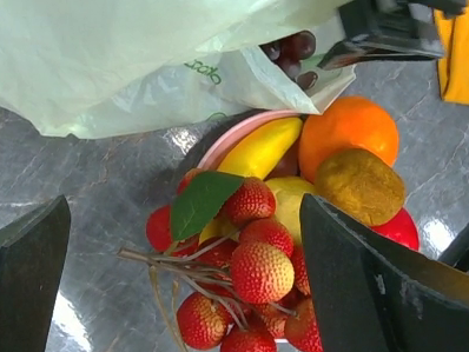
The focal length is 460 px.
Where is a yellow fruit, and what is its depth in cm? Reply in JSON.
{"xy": [255, 157], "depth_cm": 37.5}
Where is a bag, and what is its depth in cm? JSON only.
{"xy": [94, 0], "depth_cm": 20.6}
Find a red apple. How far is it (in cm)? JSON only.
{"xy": [401, 230], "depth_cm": 36.6}
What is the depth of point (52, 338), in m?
0.365
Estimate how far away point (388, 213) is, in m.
0.333
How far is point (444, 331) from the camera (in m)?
0.065
